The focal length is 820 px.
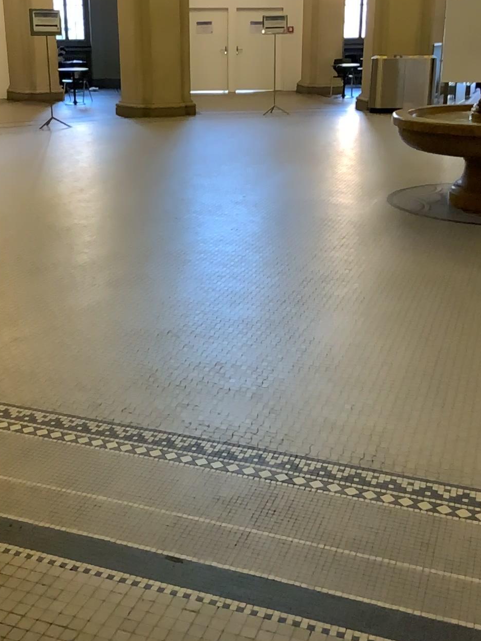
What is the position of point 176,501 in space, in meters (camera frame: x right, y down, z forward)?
(-0.22, 0.61, 2.81)

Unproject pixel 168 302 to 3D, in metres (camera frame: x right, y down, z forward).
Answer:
(-0.41, -0.11, 4.68)

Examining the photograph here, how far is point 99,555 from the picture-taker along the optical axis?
2506mm

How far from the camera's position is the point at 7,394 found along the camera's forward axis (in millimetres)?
3576

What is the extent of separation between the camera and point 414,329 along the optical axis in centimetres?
433

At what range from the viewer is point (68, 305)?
461cm

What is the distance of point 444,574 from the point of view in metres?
2.44

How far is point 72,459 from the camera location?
10.1 feet

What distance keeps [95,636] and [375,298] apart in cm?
299

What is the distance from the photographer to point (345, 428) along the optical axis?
10.9 feet

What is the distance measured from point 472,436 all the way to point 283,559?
1113 mm

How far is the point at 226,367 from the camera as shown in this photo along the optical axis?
3.86 metres

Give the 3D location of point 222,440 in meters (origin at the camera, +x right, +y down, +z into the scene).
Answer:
(-0.07, 0.47, 3.21)

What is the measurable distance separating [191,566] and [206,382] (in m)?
1.32

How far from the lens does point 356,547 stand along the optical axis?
8.38ft
